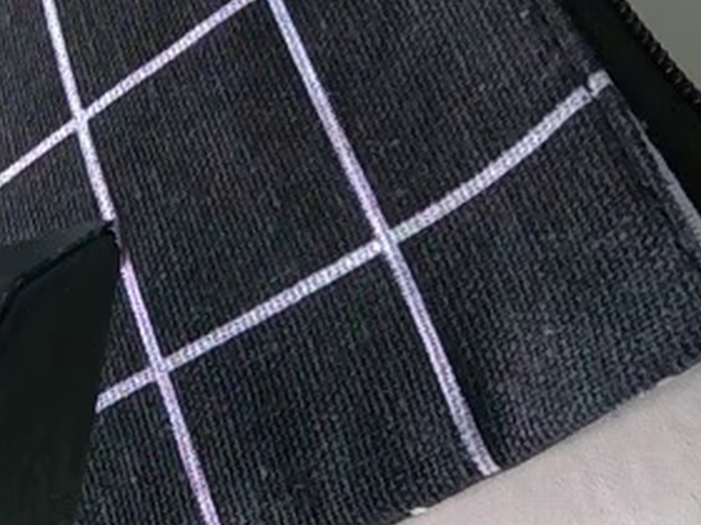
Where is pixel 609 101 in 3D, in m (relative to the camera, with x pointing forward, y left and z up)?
(0.109, -0.029, 0.018)

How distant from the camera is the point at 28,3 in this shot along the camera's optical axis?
0.164m

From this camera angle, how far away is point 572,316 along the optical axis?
0.111 m

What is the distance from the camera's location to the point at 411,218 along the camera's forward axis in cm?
12.1

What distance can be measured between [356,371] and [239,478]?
2.1 centimetres

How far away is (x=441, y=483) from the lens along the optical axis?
4.66 inches

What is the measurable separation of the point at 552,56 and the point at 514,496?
0.173 feet

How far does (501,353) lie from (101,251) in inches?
1.81

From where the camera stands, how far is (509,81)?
0.381 ft

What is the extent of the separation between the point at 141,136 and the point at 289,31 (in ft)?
0.089

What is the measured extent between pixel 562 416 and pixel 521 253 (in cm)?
1.9

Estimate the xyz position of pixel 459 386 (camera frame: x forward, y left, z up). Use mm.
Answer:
(116, -13, -14)

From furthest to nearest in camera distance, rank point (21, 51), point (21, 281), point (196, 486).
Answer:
point (21, 51)
point (196, 486)
point (21, 281)

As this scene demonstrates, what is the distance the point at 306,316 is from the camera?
0.126 meters

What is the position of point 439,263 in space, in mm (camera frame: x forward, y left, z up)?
(119, -11, 0)

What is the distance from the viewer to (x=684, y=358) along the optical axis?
10.6 cm

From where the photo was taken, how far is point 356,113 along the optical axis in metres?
0.126

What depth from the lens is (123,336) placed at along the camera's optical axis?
0.449ft

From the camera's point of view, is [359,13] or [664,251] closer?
[664,251]

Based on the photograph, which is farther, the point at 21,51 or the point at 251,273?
the point at 21,51

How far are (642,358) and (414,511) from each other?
0.111 ft

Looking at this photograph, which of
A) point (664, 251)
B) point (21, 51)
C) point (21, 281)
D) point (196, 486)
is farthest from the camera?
point (21, 51)

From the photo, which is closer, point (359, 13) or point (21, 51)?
point (359, 13)
